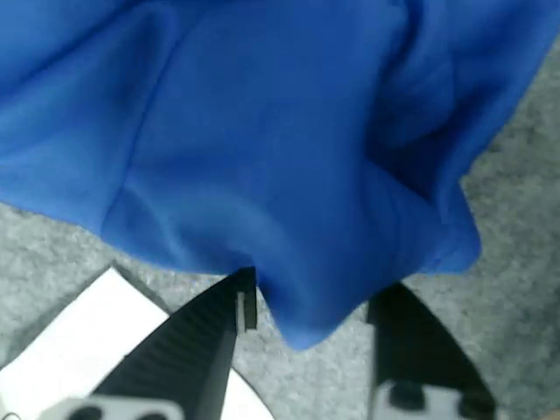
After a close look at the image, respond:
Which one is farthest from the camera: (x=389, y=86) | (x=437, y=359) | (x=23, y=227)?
(x=23, y=227)

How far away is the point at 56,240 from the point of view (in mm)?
133

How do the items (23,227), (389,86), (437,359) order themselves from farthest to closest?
(23,227) → (389,86) → (437,359)

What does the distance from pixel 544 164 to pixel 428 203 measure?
0.04 meters

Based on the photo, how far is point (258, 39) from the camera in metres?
0.11

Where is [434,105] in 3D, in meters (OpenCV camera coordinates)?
(0.043, -0.029, 0.110)

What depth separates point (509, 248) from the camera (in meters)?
0.12

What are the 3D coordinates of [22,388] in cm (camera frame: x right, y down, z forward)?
(-9.2, 6.4, 14.1)

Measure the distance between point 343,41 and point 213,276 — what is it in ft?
0.27

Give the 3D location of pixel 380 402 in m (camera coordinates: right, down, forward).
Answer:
(0.019, 0.036, 0.074)

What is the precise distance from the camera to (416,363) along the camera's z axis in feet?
0.28

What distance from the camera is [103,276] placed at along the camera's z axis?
0.14 meters

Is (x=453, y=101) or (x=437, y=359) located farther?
(x=453, y=101)

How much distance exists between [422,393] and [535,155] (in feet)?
0.26

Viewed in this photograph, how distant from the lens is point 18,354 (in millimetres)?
150

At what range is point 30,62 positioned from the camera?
0.11m

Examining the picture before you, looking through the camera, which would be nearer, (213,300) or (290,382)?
(213,300)

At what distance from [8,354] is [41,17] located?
0.402 feet

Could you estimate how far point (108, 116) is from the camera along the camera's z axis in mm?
116

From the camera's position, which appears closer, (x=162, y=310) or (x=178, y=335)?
(x=178, y=335)

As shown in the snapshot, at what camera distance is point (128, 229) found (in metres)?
0.12

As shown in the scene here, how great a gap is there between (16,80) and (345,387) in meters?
0.15

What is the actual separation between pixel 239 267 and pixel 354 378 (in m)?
0.07
